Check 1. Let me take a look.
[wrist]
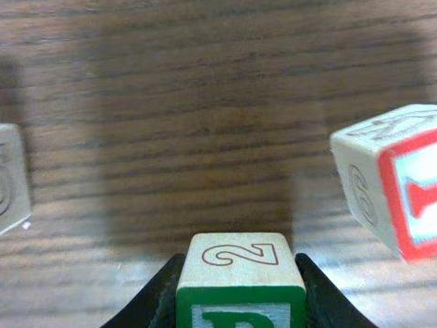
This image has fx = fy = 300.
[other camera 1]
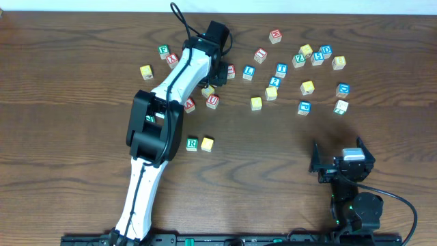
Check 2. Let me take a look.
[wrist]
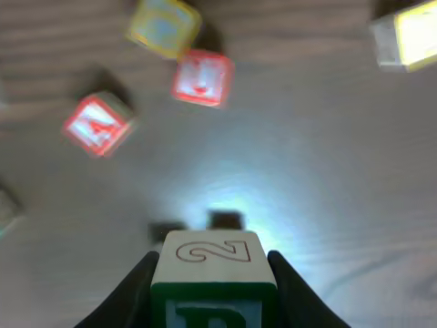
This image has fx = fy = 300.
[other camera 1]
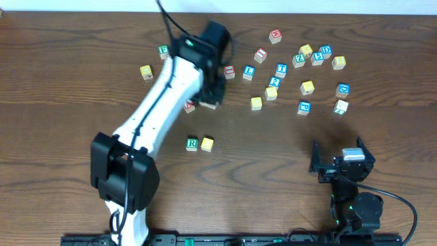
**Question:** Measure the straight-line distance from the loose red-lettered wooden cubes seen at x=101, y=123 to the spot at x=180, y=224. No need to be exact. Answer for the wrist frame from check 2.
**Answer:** Approximately 4 in.

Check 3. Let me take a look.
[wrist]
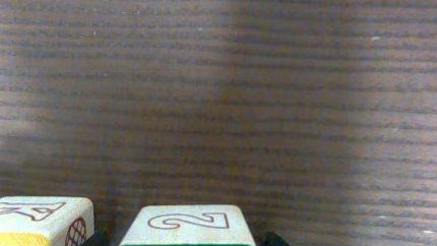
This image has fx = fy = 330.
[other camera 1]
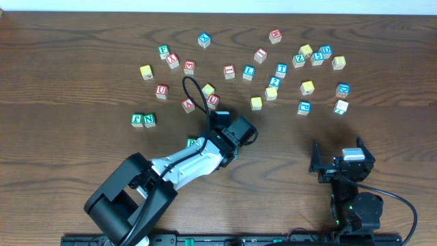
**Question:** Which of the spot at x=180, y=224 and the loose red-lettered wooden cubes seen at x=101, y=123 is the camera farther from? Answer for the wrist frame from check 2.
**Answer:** The more distant is the spot at x=180, y=224.

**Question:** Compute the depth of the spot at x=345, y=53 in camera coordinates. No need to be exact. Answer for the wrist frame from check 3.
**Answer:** The spot at x=345, y=53 sits about 4 in away.

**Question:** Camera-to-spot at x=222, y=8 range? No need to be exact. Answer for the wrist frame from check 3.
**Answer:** Looks like 4 in.

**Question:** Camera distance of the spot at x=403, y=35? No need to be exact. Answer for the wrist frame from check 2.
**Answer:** 7 in, roughly.

